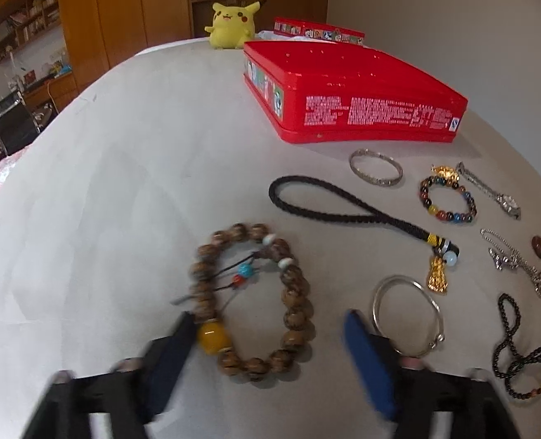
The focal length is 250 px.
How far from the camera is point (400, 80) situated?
0.337 meters

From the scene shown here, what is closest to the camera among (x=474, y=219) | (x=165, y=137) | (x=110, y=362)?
(x=110, y=362)

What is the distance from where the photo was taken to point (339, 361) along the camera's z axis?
0.332 feet

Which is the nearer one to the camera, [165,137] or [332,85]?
[332,85]

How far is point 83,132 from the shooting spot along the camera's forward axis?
0.880 feet

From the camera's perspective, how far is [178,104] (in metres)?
0.295

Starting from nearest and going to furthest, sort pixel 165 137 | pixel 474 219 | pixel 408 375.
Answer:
1. pixel 408 375
2. pixel 474 219
3. pixel 165 137

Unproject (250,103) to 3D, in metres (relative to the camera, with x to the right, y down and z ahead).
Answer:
(-0.024, -0.144, 0.288)

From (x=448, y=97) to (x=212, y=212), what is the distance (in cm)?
28.3

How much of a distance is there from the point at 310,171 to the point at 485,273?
16.0 centimetres

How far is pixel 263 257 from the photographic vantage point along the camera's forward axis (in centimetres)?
13.8

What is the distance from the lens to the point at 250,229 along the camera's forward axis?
14.9cm

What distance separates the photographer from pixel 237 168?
0.196 meters

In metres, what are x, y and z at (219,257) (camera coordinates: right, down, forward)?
(-0.028, 0.021, 0.138)

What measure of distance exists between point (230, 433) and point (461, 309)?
14.7cm

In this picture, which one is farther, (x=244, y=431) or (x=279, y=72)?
(x=279, y=72)

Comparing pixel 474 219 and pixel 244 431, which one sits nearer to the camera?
pixel 244 431

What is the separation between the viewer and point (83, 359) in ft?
0.303

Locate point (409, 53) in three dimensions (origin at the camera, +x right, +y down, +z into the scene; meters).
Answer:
(0.858, -1.073, 1.153)

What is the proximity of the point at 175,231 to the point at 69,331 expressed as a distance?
9.4 cm

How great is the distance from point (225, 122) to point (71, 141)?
0.741ft

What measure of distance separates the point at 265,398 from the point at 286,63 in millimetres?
432

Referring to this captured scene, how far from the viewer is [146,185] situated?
18.3cm
